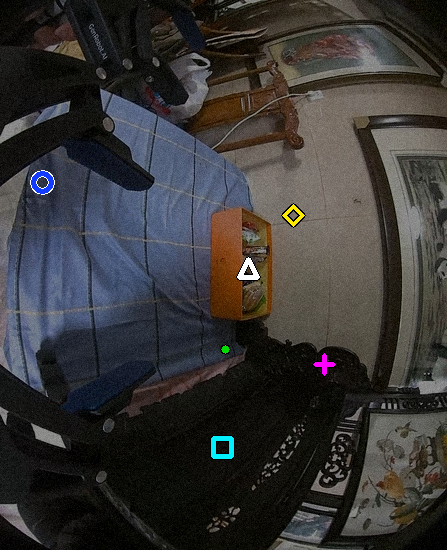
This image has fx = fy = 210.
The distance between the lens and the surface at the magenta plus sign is 56.0 centimeters.
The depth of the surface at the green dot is 70.9 centimeters.
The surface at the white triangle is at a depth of 66.6 centimeters.
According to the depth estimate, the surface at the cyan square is 33.2 centimeters from the camera.
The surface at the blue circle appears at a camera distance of 27.5 centimeters.
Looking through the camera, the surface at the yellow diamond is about 74.1 centimeters away.
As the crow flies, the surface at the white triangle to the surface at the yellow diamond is 29.3 centimeters.
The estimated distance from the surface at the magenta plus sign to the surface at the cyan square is 40.8 centimeters.
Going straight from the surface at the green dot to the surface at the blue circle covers 71.7 centimeters.
